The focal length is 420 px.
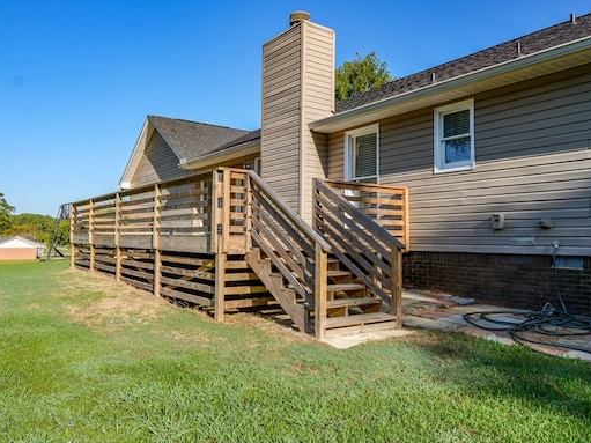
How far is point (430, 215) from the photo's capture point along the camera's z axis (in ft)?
22.9

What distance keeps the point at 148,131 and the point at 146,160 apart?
1355 mm

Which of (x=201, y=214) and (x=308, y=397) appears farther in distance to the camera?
(x=201, y=214)

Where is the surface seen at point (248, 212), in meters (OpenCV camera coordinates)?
(-0.65, -0.13, 5.62)

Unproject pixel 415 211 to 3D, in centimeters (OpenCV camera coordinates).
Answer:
(202, -18, 719)

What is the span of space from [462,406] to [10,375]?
10.4 feet

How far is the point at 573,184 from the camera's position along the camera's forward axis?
5420 millimetres

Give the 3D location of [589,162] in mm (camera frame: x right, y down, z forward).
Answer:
(3569, -722, 5291)

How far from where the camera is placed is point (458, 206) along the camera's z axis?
659cm

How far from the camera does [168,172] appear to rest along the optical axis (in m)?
14.5

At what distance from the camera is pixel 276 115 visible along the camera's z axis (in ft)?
29.1

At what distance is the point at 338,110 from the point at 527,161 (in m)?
4.46

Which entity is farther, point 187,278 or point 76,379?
point 187,278

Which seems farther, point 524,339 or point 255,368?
point 524,339

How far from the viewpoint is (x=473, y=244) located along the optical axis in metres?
6.38

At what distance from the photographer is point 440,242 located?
6.83 metres

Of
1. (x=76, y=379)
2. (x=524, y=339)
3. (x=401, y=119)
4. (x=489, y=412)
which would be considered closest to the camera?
(x=489, y=412)

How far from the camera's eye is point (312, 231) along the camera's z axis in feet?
14.5

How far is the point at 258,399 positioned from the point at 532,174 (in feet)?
16.4

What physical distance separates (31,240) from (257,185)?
58466mm

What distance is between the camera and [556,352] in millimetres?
3693

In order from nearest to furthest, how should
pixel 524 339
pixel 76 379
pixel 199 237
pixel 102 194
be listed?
1. pixel 76 379
2. pixel 524 339
3. pixel 199 237
4. pixel 102 194

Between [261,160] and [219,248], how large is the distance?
430 cm
